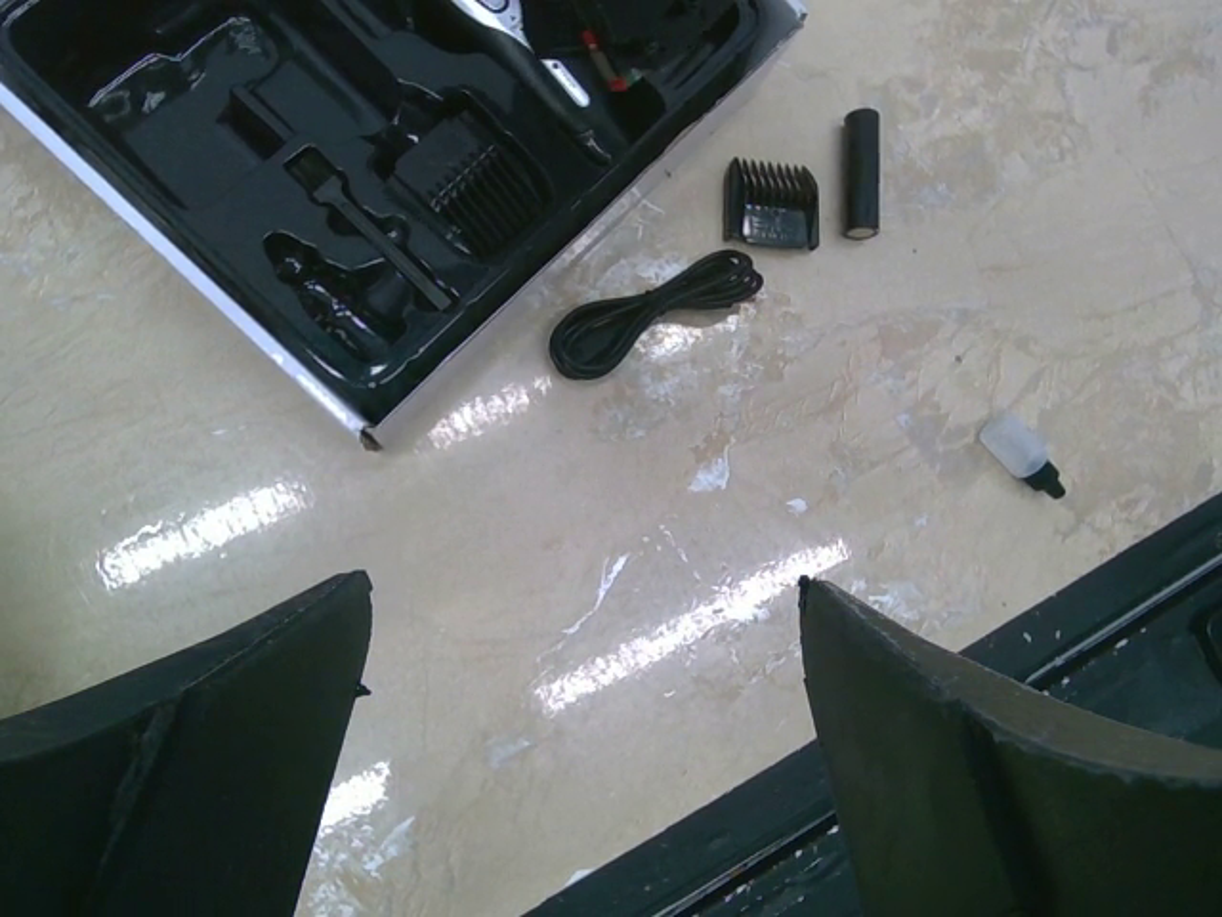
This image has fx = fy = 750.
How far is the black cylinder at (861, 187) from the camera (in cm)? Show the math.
Actual size ≈ 6.9 cm
Endpoints: (861, 109), (861, 239)
Apparent size = 239 − 109 = 130 px
Distance from the camera = focal length × actual size / apparent size = 750 × 6.9 / 130 = 39.8 cm
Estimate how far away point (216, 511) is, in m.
0.319
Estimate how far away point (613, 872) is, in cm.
34.2
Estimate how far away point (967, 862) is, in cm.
7.7
